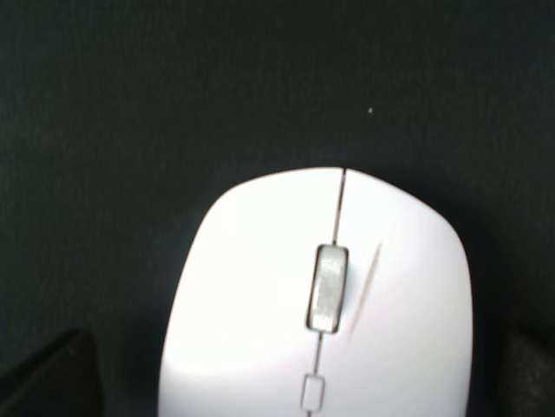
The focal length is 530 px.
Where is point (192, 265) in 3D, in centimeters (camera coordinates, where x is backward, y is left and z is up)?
(-10.4, 1.7, -1.1)

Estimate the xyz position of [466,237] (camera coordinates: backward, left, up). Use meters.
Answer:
(-0.128, -0.045, -0.007)

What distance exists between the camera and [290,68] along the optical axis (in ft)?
0.405

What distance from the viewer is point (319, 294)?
0.313 ft

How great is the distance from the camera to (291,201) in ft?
0.338

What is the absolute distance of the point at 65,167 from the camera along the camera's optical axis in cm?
12.7

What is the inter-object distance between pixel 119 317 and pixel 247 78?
6.7 centimetres

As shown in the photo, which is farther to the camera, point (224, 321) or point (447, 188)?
point (447, 188)

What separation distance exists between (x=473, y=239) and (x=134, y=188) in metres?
0.082

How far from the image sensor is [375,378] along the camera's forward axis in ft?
0.309

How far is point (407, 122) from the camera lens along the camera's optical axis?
0.124m

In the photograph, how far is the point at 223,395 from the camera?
95 mm

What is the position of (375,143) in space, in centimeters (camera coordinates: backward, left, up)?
(-12.5, -2.3, 1.5)

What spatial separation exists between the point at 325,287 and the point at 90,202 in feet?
0.213

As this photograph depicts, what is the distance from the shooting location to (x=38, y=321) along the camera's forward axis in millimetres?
133

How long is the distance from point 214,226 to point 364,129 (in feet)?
0.145

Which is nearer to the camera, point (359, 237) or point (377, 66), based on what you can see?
point (359, 237)

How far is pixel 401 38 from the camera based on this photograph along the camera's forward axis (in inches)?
4.82

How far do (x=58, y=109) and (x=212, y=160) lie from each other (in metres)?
0.038

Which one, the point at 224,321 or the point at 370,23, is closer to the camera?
the point at 224,321

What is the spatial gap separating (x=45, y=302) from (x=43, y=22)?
6.7 centimetres
